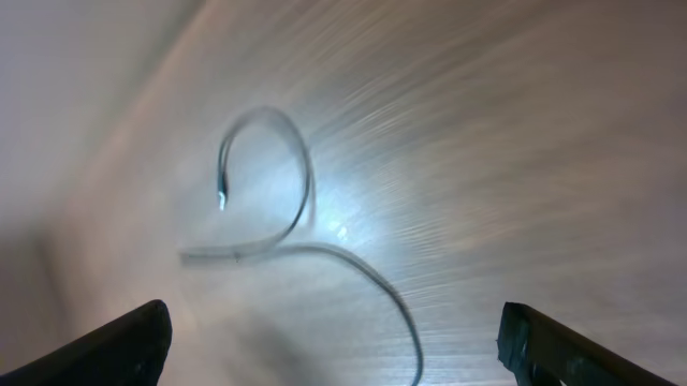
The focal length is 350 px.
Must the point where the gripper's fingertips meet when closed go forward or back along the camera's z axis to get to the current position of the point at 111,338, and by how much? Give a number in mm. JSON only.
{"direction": "back", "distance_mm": 25}

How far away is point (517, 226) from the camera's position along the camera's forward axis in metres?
0.277

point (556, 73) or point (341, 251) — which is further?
point (341, 251)

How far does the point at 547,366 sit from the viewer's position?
7.6 cm

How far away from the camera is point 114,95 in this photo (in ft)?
1.811

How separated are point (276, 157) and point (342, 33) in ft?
0.505

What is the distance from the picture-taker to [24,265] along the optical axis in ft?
3.125

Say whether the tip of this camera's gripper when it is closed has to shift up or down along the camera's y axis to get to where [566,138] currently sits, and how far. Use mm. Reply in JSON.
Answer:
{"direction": "up", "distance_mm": 73}

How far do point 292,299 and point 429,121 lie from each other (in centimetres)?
27.0

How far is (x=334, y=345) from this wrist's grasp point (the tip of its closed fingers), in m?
0.341

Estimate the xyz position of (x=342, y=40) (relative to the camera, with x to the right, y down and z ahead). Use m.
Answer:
(0.003, -0.147, 0.336)

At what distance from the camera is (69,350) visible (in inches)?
2.53

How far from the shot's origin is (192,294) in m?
0.551

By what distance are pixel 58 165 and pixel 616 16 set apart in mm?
858

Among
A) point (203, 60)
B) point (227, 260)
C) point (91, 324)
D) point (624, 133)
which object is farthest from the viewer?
point (91, 324)

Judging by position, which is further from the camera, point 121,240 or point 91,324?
point 91,324

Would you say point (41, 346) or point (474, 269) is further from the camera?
point (41, 346)

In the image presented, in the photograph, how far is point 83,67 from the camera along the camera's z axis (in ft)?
1.533

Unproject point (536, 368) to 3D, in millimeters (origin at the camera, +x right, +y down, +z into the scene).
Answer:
(46, 42, 82)

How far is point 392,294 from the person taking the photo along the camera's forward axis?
351mm

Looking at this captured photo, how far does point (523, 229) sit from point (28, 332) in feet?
3.945

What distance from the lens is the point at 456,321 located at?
317mm

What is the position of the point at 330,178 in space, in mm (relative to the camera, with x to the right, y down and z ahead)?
(-11, -14, 370)

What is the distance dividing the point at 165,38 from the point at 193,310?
1.351 ft

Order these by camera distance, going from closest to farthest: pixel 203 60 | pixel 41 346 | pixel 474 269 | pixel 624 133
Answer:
pixel 624 133 → pixel 474 269 → pixel 203 60 → pixel 41 346

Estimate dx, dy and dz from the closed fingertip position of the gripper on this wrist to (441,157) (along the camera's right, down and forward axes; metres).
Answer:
(0.088, -0.065, 0.208)

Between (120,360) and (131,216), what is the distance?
64.1 centimetres
